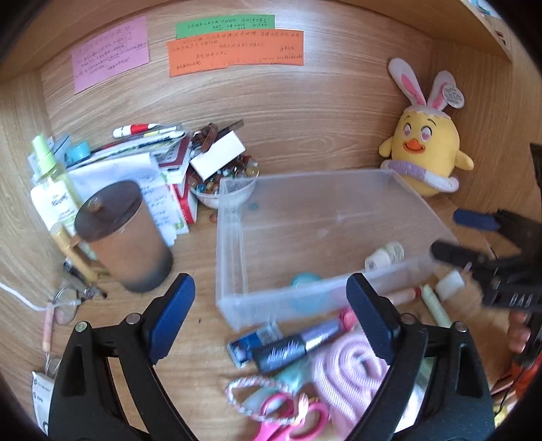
**Question:** Checking: how far is point x=273, y=237 from my camera right now, in cm? Just the number.
**Answer:** 28.2

**Question:** Does the camera see point x=324, y=144 from a shorter distance than point x=328, y=235? (Y/N)
**Answer:** N

**Question:** Is point x=184, y=67 more distant from the camera than 50 cm? (Y/N)
**Answer:** N

**Question:** Which has the lower depth value, point x=233, y=62 or point x=429, y=323?
**Answer:** point x=429, y=323

**Question:** Need depth of point x=218, y=158 from the camera. Use cm. Just the number.
**Answer:** 26.8

**Question:** In three-dimensional space, how far apart are point x=233, y=62 and point x=328, y=235, in cm? Just the number.
**Answer:** 29.3

**Question:** Compute the norm of the vector from point x=324, y=144 to point x=184, y=67. Use cm. Just the number.
**Answer:** 28.5

